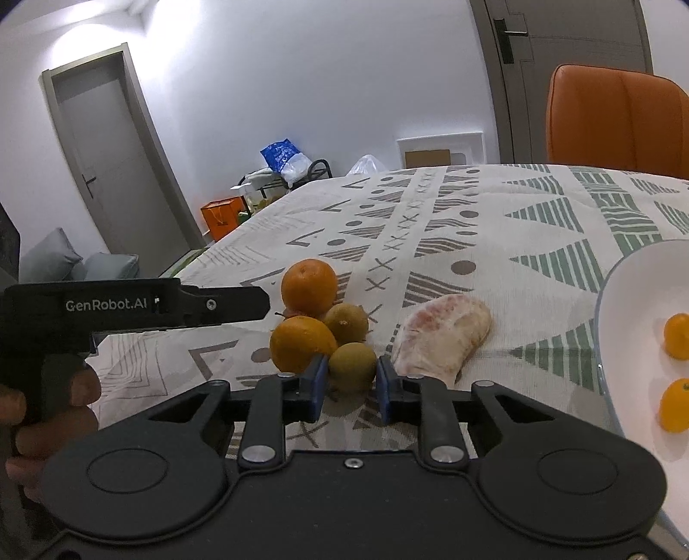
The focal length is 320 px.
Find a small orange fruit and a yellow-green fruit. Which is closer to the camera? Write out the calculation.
Small orange fruit: at (300, 337), depth ≈ 16.3 cm
Yellow-green fruit: at (352, 362), depth ≈ 12.9 cm
Comparison: 12.9 < 16.3
Closer to the camera: yellow-green fruit
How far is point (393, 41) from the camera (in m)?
1.232
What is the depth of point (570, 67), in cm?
42.9
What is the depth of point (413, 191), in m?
0.381
